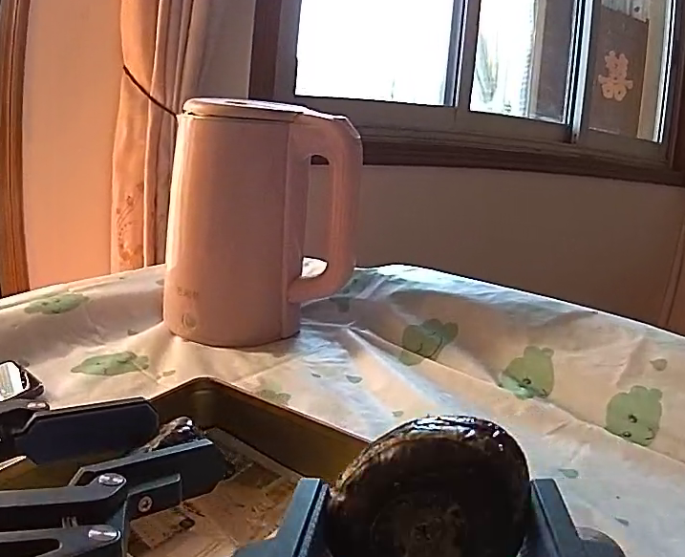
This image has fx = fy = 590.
Estimate how far from the lens point (275, 38) is.
(A) 1217 mm
(B) 589 mm
Answer: (A) 1217 mm
Estimate how far from the lens point (149, 390) is.
(A) 246 mm
(B) 439 mm
Answer: (B) 439 mm
Estimate how far from the lens point (77, 521) is.
(A) 67 mm
(B) 132 mm
(C) 263 mm
Answer: (B) 132 mm
Estimate how far from the lens point (480, 240) is.
(A) 1625 mm
(B) 779 mm
Answer: (A) 1625 mm
Estimate how far from the lens point (264, 252) is.
(A) 1142 mm
(B) 2508 mm
(C) 520 mm
(D) 5511 mm
Answer: (C) 520 mm
Estimate how far from the lens point (333, 297) is.
(A) 589 mm
(B) 331 mm
Answer: (A) 589 mm
Need depth of point (469, 504) from the camera.
(A) 413 mm
(B) 842 mm
(C) 100 mm
(D) 203 mm
Answer: (C) 100 mm
